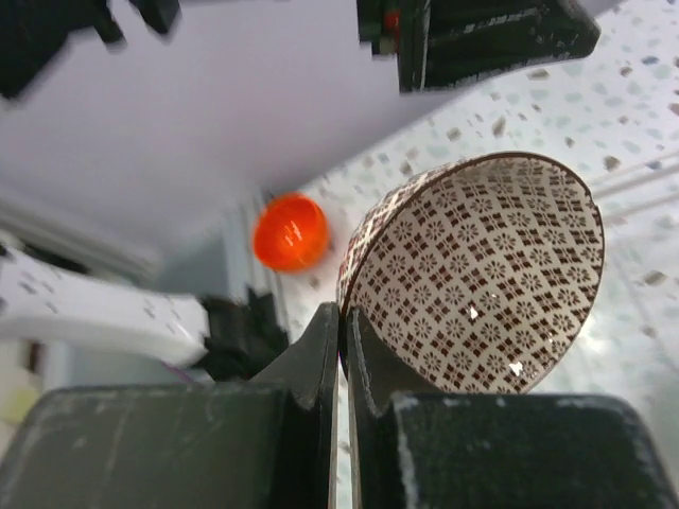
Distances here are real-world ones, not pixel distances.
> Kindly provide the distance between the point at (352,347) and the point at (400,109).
0.615 metres
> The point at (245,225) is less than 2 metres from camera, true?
yes
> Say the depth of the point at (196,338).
0.446 metres
